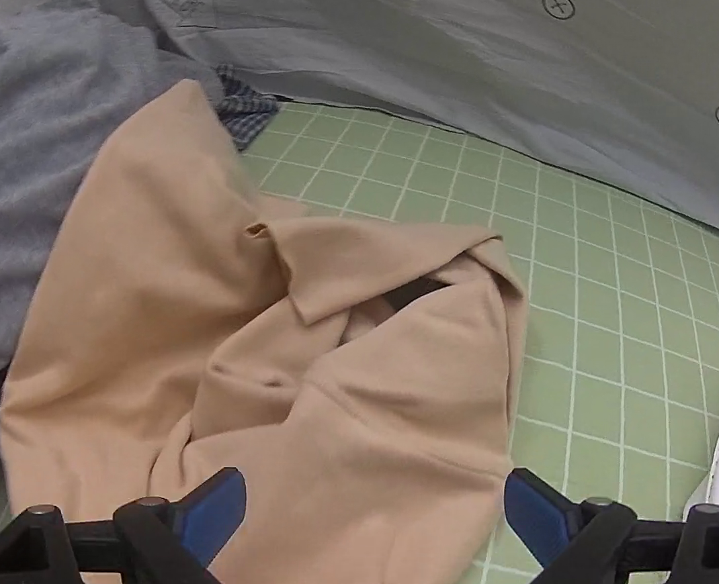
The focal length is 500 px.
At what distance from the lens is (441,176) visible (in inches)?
17.88

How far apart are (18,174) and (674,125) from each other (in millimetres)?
513

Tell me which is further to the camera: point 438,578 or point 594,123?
point 594,123

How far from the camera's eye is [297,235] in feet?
0.866

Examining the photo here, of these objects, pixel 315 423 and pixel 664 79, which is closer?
pixel 315 423

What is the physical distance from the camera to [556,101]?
1.414ft

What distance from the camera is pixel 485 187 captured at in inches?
17.67

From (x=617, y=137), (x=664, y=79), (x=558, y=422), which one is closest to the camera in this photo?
(x=558, y=422)

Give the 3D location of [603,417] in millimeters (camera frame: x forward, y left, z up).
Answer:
(298, -164, -81)

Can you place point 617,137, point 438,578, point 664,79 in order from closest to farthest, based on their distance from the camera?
point 438,578 < point 664,79 < point 617,137

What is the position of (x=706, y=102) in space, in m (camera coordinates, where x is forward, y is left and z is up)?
(0.343, -0.306, 0.179)

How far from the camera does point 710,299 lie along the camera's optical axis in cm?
38.0

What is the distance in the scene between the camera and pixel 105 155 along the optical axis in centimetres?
23.9

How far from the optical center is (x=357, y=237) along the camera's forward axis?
10.89 inches

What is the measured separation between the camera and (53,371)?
23.5cm

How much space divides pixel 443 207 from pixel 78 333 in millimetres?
305

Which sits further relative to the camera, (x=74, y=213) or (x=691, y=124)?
(x=691, y=124)

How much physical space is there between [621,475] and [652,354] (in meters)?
0.113

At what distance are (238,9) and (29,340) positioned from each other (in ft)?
1.495

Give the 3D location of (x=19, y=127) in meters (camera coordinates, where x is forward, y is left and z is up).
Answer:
(0.232, 0.199, 0.103)

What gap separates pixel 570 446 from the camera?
0.283 meters

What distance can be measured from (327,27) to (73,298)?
400mm

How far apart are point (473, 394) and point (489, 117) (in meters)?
0.333
